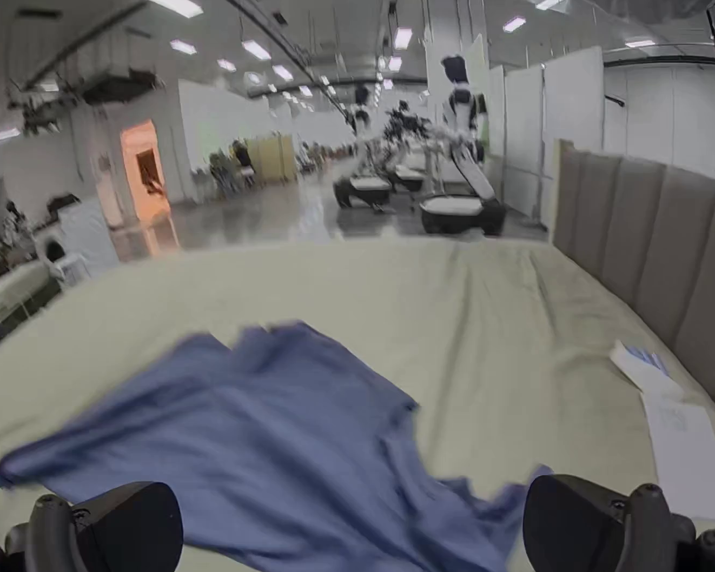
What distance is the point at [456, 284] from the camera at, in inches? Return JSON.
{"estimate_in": 27.4}
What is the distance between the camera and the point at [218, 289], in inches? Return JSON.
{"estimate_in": 29.6}
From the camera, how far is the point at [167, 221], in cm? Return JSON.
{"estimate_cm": 533.4}
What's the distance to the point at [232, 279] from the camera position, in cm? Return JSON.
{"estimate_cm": 80.8}
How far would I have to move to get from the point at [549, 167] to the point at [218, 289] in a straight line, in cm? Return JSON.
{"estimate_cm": 321.9}
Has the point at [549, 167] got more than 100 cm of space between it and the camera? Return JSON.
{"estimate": true}
